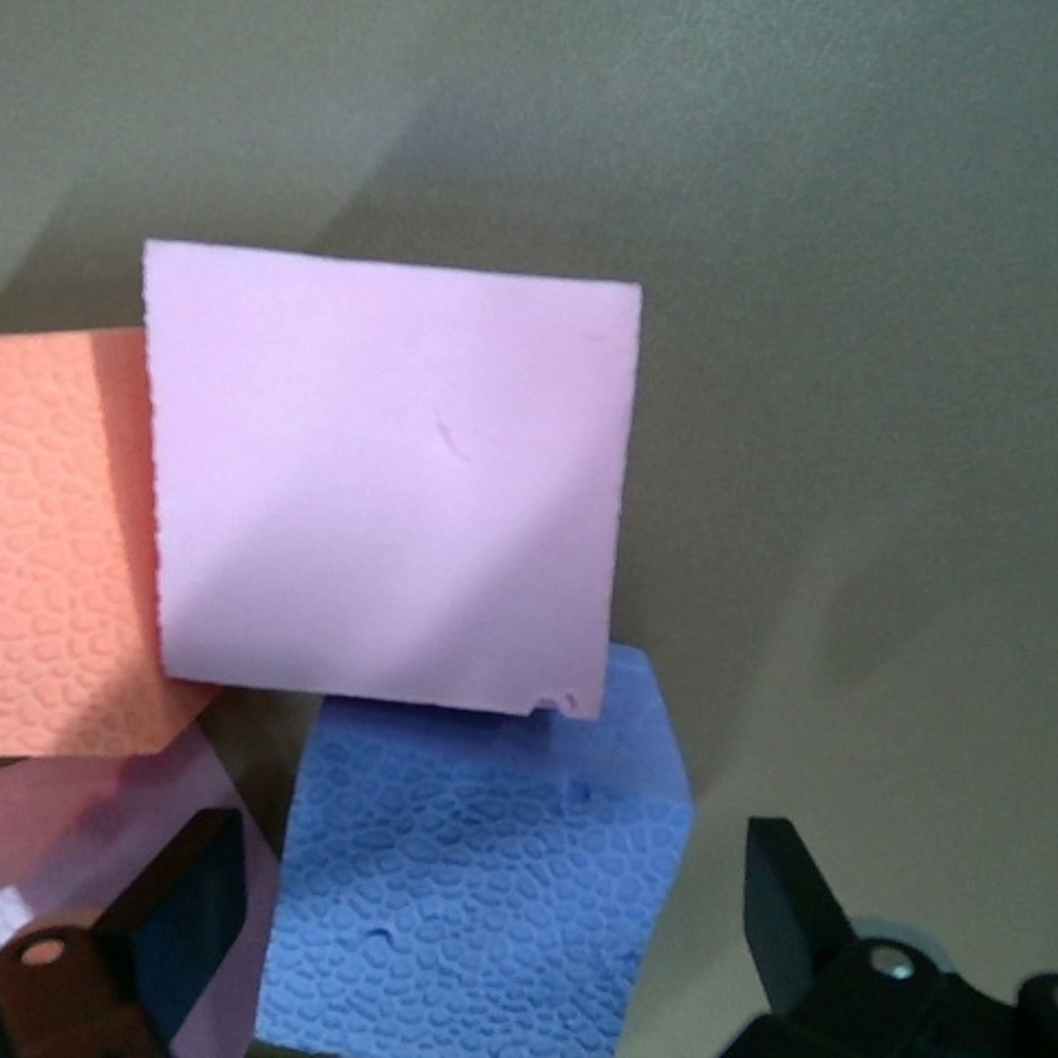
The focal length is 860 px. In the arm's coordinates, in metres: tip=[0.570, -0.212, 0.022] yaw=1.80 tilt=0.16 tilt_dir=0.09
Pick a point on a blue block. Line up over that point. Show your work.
Blue block: at (483, 873)
Going straight down, the gripper lands at: (495, 860)
Error right in the picture ≈ 0.001 m
Error up in the picture ≈ 0.018 m
Picture right, in the arm's axes = (cos(yaw), sin(yaw)) = (cos(1.80), sin(1.80)) = (-0.227, 0.974)
Picture up, in the arm's axes = (-sin(yaw), cos(yaw)) = (-0.974, -0.227)
Move = error right × picture right + error up × picture up = 0.001 × (-0.227, 0.974) + 0.018 × (-0.974, -0.227) = (-0.018, -0.003) m
Target = tip + move = (0.570, -0.212) + (-0.018, -0.003) = (0.552, -0.215) m
Distance to move = √((-0.018)² + (-0.003)²) = 0.018 m
Lined up before the move (within 0.02 m)? 0.018 < 0.02, so yes
